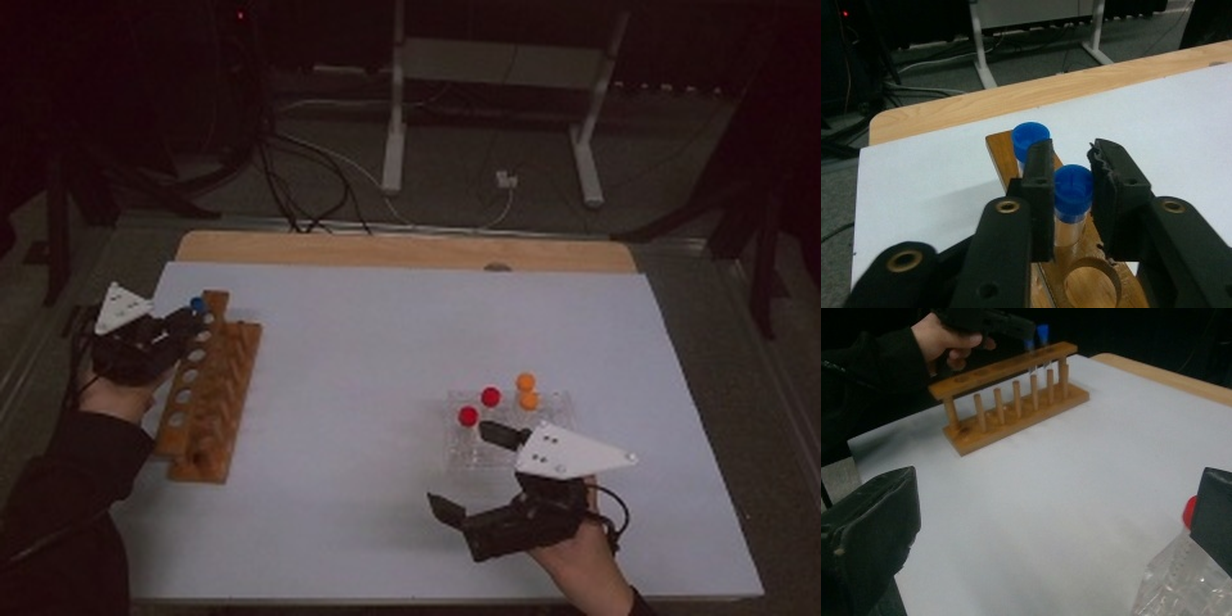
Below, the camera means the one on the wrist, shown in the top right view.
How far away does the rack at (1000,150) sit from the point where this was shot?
16.9 cm
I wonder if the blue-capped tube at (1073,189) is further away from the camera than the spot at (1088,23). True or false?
false
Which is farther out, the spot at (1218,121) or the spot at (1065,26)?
the spot at (1065,26)
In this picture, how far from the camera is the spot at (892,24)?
180.5 cm
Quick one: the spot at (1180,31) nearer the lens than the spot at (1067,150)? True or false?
false
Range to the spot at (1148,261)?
6.9 cm
